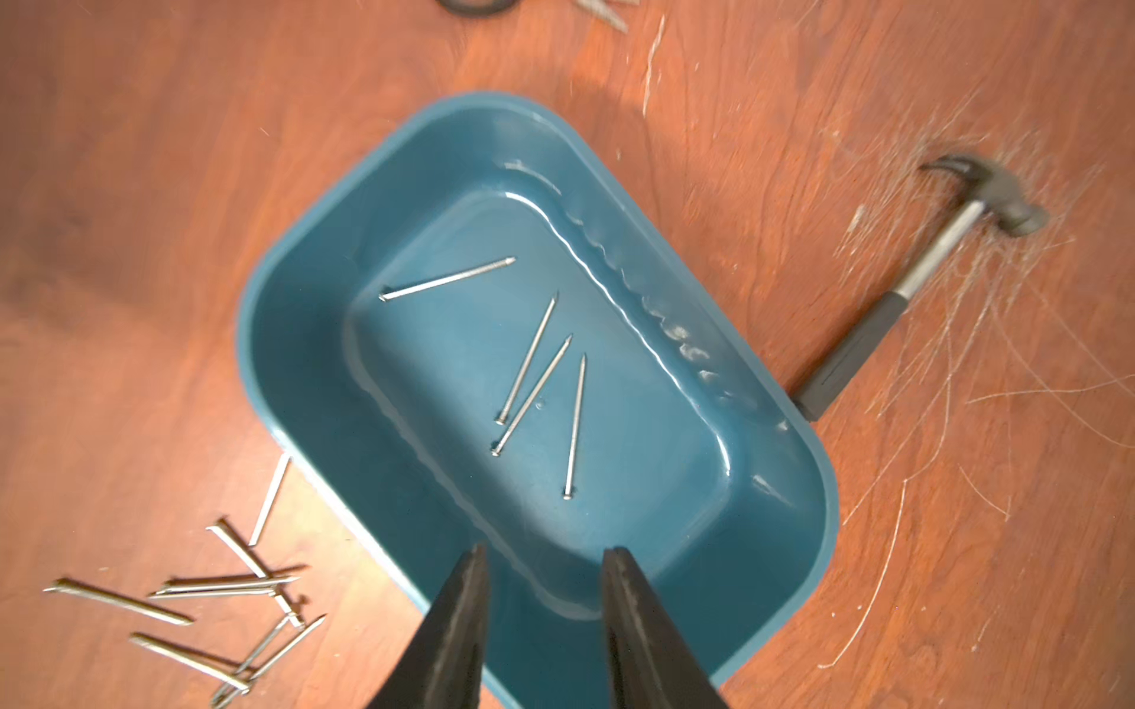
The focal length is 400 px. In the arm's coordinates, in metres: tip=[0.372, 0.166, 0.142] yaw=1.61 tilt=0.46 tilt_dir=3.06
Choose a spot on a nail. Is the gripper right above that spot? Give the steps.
Nail: pixel (502, 417)
Going straight down, the gripper lands at: (542, 447)
Gap right in the image: about -0.022 m
Gap up in the image: about 0.016 m
Image right, in the arm's axes = (cos(yaw), sin(yaw)) = (cos(1.61), sin(1.61)) = (-0.039, 0.999)
Image up, in the arm's axes = (-sin(yaw), cos(yaw)) = (-0.999, -0.039)
Move = gap right * image right + gap up * image up = -0.022 * (-0.039, 0.999) + 0.016 * (-0.999, -0.039) = (-0.015, -0.023) m
New position = tip + move = (0.372, 0.166) + (-0.015, -0.023) = (0.357, 0.143) m
Length of the move = sqrt((-0.015)^2 + (-0.023)^2) = 0.027 m
Lined up (within 0.02 m)? 0.027 >= 0.02, so no
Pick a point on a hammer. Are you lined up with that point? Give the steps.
Hammer: pixel (991, 193)
Going straight down, the gripper lands at: (542, 447)
Gap right in the image: about 0.244 m
Gap up in the image: about 0.133 m
Image right, in the arm's axes = (cos(yaw), sin(yaw)) = (cos(1.61), sin(1.61)) = (-0.039, 0.999)
Image up, in the arm's axes = (-sin(yaw), cos(yaw)) = (-0.999, -0.039)
Move = gap right * image right + gap up * image up = 0.244 * (-0.039, 0.999) + 0.133 * (-0.999, -0.039) = (-0.142, 0.239) m
New position = tip + move = (0.372, 0.166) + (-0.142, 0.239) = (0.230, 0.405) m
Length of the move = sqrt((-0.142)^2 + 0.239^2) = 0.278 m
Lined up (within 0.02 m)? 0.278 >= 0.02, so no
